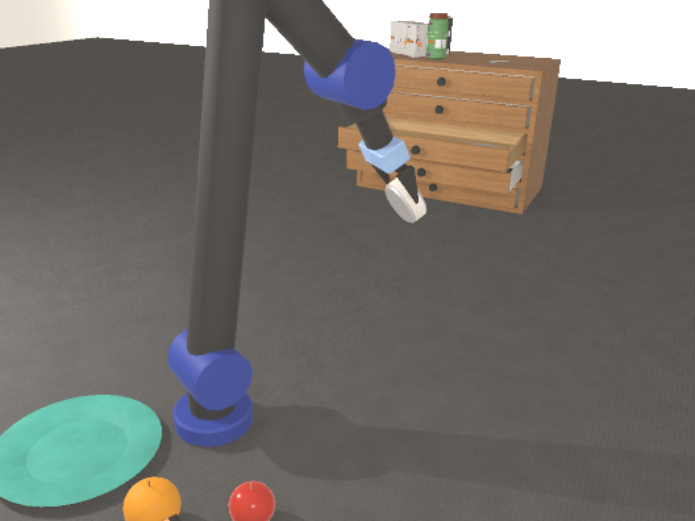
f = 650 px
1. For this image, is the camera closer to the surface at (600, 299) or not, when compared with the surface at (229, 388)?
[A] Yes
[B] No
[B]
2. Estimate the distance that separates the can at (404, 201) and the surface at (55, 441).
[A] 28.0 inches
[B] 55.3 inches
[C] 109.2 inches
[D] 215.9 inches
[A]
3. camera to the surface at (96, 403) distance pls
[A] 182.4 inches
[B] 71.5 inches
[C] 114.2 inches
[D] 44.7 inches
[D]
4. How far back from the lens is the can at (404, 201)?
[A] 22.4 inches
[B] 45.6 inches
[B]
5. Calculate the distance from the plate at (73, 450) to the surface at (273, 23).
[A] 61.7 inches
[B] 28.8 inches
[B]
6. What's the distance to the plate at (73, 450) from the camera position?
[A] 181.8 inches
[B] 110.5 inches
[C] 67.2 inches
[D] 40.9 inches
[D]
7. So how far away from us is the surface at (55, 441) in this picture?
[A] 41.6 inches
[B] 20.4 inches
[A]
